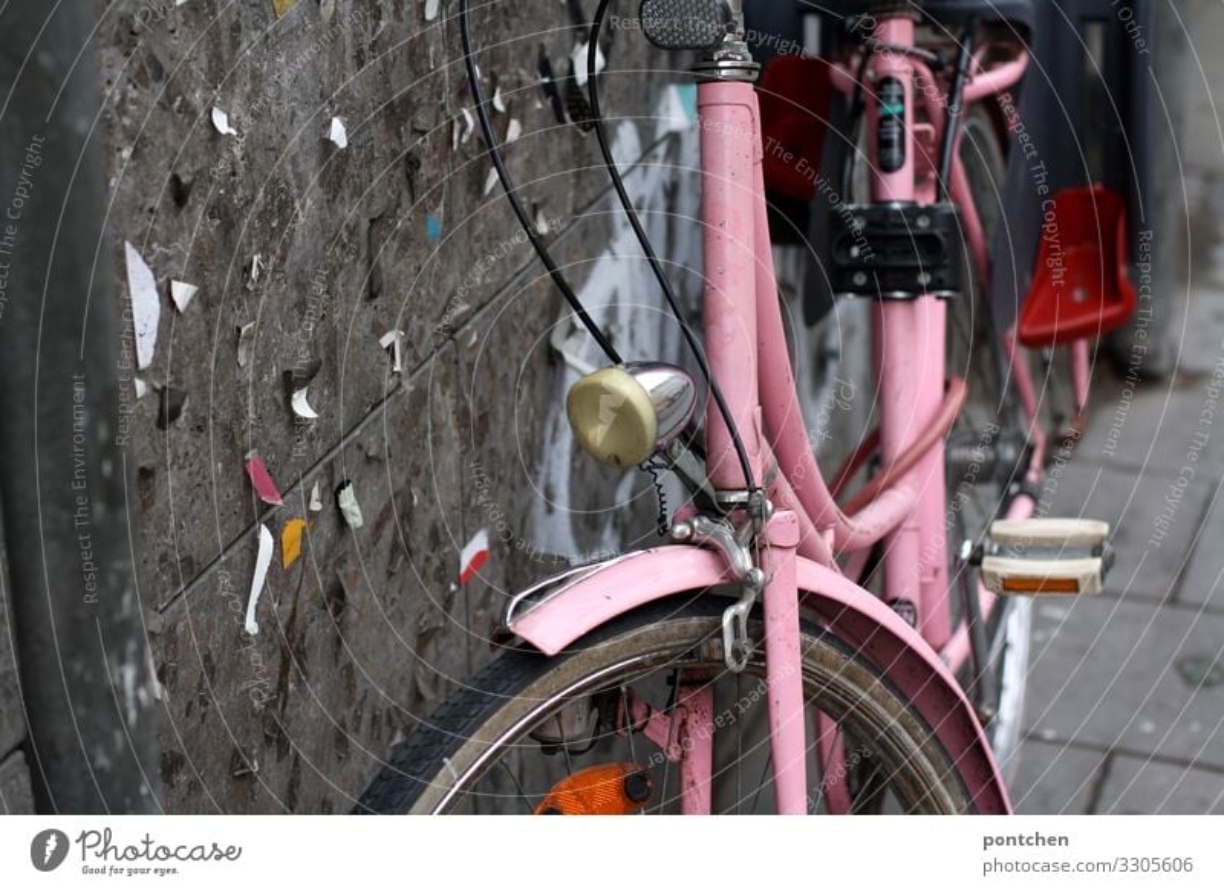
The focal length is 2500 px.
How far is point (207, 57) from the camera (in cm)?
152.9
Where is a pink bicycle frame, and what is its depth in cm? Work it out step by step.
Position in the image: (796, 470)
Opposite edges: (796, 812), (882, 23)
Apparent size = sqrt((882 - 796)**2 + (812 - 23)**2) = 794 px
True size ~ 54.0 cm
Depth = focal length * true size / apparent size = 2500 * 54.0 / 794 = 170.0 cm
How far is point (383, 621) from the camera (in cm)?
183.3
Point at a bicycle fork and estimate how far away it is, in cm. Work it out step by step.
Position in the image: (774, 688)
Opposite edges: (707, 811), (796, 517)
Apparent size = sqrt((796 - 707)**2 + (811 - 517)**2) = 307 px
True size ~ 20.2 cm
Depth = focal length * true size / apparent size = 2500 * 20.2 / 307 = 164.5 cm
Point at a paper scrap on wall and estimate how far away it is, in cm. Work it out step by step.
Position in the image: (143, 306)
Opposite edges: (129, 242), (149, 364)
Apparent size = sqrt((149 - 129)**2 + (364 - 242)**2) = 124 px
True size ~ 7.4 cm
Depth = focal length * true size / apparent size = 2500 * 7.4 / 124 = 149.2 cm
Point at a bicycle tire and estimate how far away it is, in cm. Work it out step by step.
Position in the image: (1007, 422)
Opposite edges: (975, 106), (1012, 771)
Apparent size = sqrt((1012 - 975)**2 + (771 - 106)**2) = 666 px
True size ~ 67.9 cm
Depth = focal length * true size / apparent size = 2500 * 67.9 / 666 = 254.9 cm
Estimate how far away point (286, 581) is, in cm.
167.3
